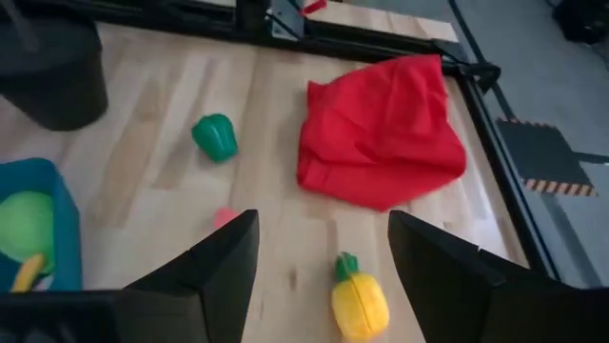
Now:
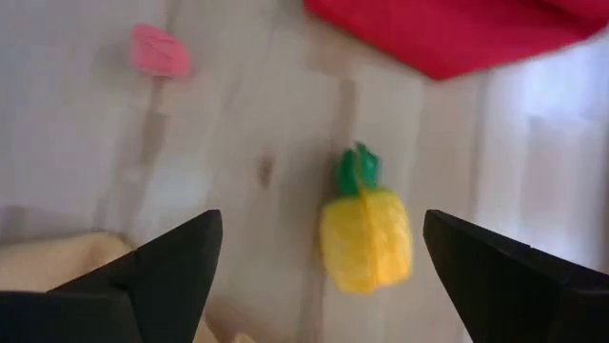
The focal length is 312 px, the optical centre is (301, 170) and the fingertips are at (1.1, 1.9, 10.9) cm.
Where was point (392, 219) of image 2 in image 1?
[370, 286]
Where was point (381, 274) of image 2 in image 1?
[371, 321]
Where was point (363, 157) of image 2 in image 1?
[347, 258]
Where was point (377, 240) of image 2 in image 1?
[364, 299]
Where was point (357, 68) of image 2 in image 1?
[334, 213]
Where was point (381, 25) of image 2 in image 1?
[342, 188]
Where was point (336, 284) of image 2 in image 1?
[347, 335]
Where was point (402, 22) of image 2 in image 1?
[353, 185]
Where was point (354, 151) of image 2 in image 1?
[341, 256]
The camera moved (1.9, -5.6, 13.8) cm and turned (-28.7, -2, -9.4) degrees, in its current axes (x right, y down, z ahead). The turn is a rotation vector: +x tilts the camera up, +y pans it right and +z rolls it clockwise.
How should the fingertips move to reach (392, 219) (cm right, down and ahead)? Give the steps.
In image 1: (370, 286)
Lens distortion: small
Corrected for the turn = (370, 286) rotated by (28.7, 2, 9.4) degrees = (371, 135)
Shift in y = 135 − 219 = -84 px
Pixels from centre = 135 − 170 = -35 px
Depth = (focal length × move down − pixels from centre × move ahead) ÷ shift = (312 × (-5.6) − (-35) × 13.8) ÷ (-84) = (-1747.2 − (-483)) ÷ (-84) = -1264.2 ÷ (-84) = 15.1 cm
Right of the camera = (x − centre x) × depth ÷ focal length = (392 − 301) × 15.1 ÷ 312 = 4.4 cm
Down from the camera = (y − centre y) × depth ÷ focal length = (219 − 170) × 15.1 ÷ 312 = 2.4 cm
Offset = (right, down, depth) − fingertips = (4.4, 2.4, 15.1) − (1.1, 1.9, 10.9) = (3.3, 0.5, 4.2) cm
Between the fingers? no
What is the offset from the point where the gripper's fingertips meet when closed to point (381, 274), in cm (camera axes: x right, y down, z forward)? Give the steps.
In image 1: (371, 321)
Lens distortion: small
Corrected for the turn = (371, 321) rotated by (28.7, 2, 9.4) degrees = (364, 164)
Shift in y = 164 − 274 = -110 px
Pixels from centre = 164 − 170 = -6 px
Depth = (focal length × move down − pixels from centre × move ahead) ÷ shift = (312 × (-5.6) − (-6) × 13.8) ÷ (-110) = (-1747.2 − (-82.8)) ÷ (-110) = -1664.4 ÷ (-110) = 15.1 cm
Right of the camera = (x − centre x) × depth ÷ focal length = (381 − 301) × 15.1 ÷ 312 = 3.9 cm
Down from the camera = (y − centre y) × depth ÷ focal length = (274 − 170) × 15.1 ÷ 312 = 5.0 cm
Offset = (right, down, depth) − fingertips = (3.9, 5.0, 15.1) − (1.1, 1.9, 10.9) = (2.8, 3.1, 4.2) cm
Between the fingers? no
